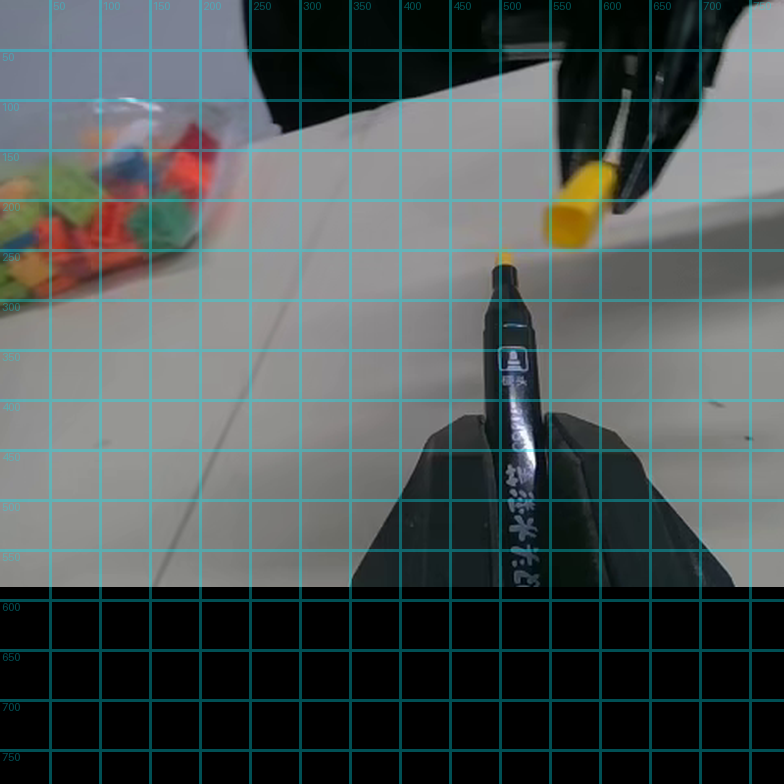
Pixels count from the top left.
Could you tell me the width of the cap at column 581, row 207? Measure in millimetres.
11 mm.
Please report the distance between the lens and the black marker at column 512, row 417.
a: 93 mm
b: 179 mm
a
